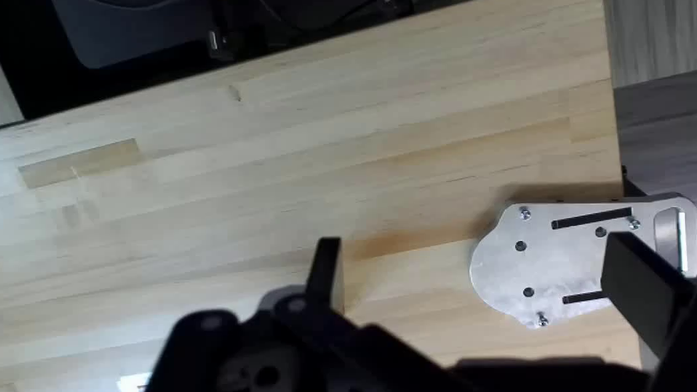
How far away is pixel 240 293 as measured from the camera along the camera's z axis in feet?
2.352

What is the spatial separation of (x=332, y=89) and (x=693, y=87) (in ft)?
3.789

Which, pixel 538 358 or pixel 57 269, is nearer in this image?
pixel 538 358

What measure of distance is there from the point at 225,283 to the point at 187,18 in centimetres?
35.8

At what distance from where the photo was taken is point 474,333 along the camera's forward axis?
685 millimetres

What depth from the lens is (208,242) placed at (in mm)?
696

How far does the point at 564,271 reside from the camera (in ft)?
2.049

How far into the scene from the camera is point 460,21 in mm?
560

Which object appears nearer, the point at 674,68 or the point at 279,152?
the point at 279,152

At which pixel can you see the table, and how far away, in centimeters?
(249,183), 65.9 centimeters

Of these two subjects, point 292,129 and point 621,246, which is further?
point 292,129

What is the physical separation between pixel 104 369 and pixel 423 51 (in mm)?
692

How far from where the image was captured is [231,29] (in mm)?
626

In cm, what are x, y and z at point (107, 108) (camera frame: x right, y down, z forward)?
(-30.8, -11.3, 65.3)

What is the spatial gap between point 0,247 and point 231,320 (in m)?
0.802

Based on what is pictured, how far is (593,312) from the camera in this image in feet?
2.154

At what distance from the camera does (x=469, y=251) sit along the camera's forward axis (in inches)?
25.45

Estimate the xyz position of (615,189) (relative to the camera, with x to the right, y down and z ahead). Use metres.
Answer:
(0.338, -0.009, 0.600)
